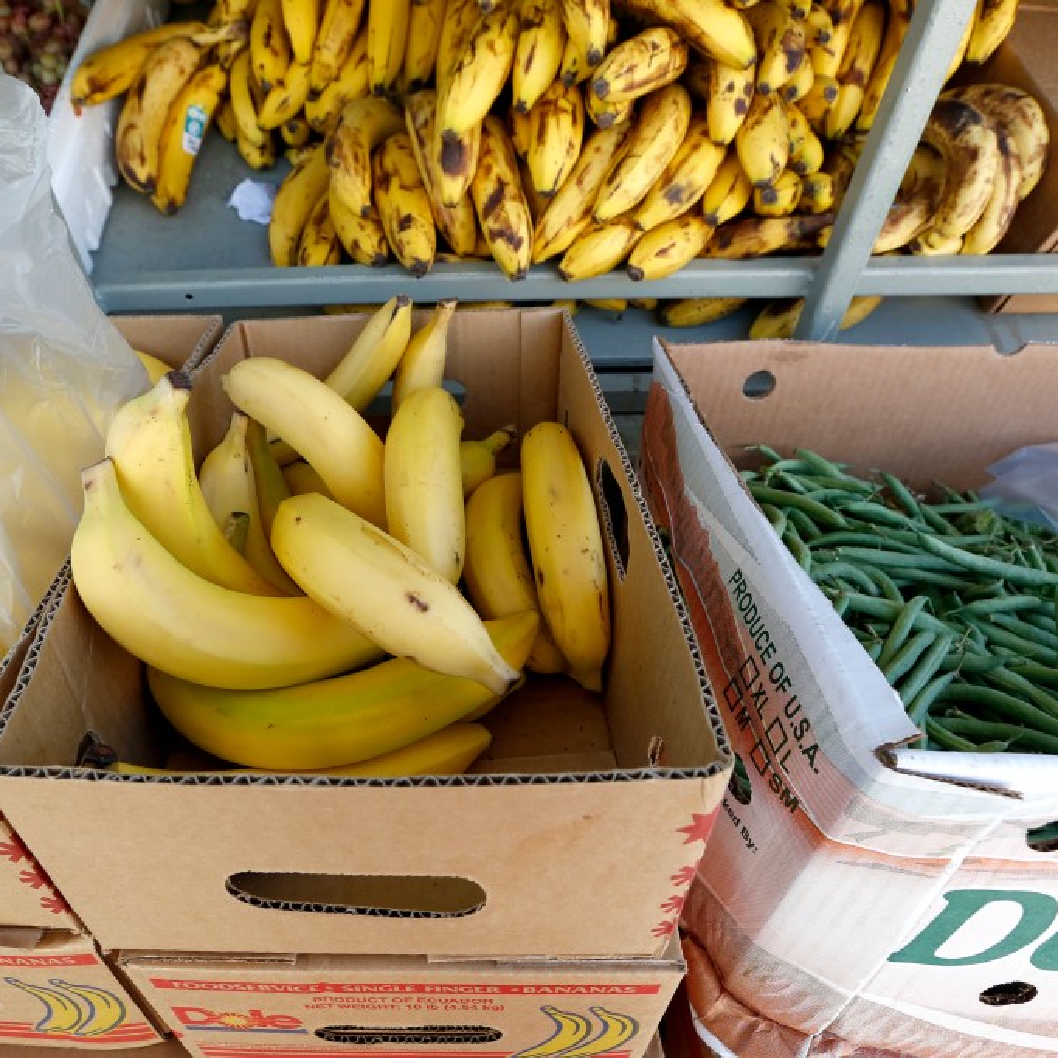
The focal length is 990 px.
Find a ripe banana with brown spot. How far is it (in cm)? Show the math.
Pixel: (565, 549)
Endpoints: (543, 422), (590, 689)
Size in pixels = √((590 - 543)² + (689 - 422)²) = 271 px
Real size ≈ 12.6 cm
Depth = focal length × real size / size in pixels = 990 × 12.6 / 271 = 46.0 cm
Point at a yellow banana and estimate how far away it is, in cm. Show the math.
Pixel: (335, 709)
Endpoints: (179, 731), (525, 655)
Size in pixels = √((525 - 179)² + (731 - 655)²) = 354 px
Real size ≈ 14.8 cm
Depth = focal length × real size / size in pixels = 990 × 14.8 / 354 = 41.4 cm
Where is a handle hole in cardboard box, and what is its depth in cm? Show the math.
Pixel: (359, 894)
Endpoints: (225, 886), (486, 900)
Size in pixels = √((486 - 225)² + (900 - 886)²) = 261 px
Real size ≈ 10.7 cm
Depth = focal length × real size / size in pixels = 990 × 10.7 / 261 = 40.6 cm
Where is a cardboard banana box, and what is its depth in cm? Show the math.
Pixel: (396, 844)
Endpoints: (41, 857), (695, 647)
Size in pixels = √((695 - 41)² + (857 - 647)²) = 687 px
Real size ≈ 24.9 cm
Depth = focal length × real size / size in pixels = 990 × 24.9 / 687 = 35.9 cm
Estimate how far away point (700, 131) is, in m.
0.628
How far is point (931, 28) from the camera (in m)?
0.487
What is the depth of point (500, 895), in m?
0.349
